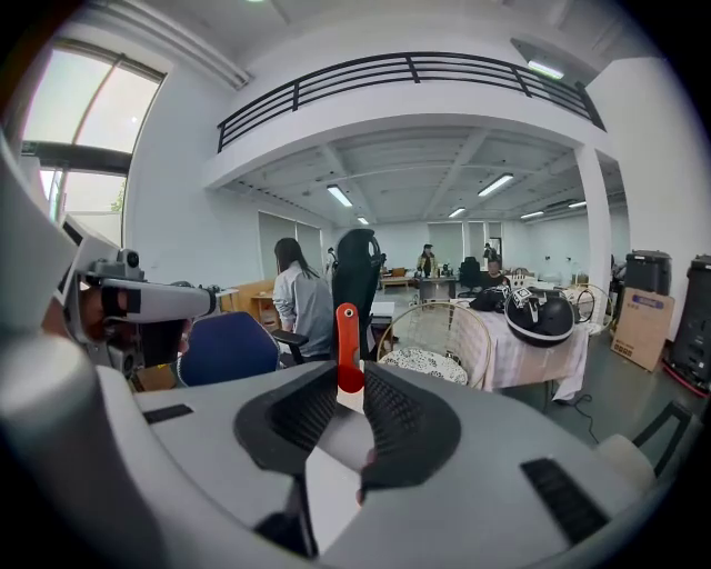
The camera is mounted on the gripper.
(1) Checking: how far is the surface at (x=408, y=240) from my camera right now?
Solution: Around 4.63 meters.
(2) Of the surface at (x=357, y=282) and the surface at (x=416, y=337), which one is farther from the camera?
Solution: The surface at (x=416, y=337).
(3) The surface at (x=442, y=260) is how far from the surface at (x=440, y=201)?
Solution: approx 1.67 meters
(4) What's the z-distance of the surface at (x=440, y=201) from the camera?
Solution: Roughly 4.10 meters from the viewpoint.
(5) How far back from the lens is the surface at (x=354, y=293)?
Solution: I'd say 0.79 meters.
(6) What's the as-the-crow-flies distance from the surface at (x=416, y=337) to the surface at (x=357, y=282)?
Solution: Just about 2.05 meters.
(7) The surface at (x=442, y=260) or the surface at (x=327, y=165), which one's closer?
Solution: The surface at (x=327, y=165), I think.
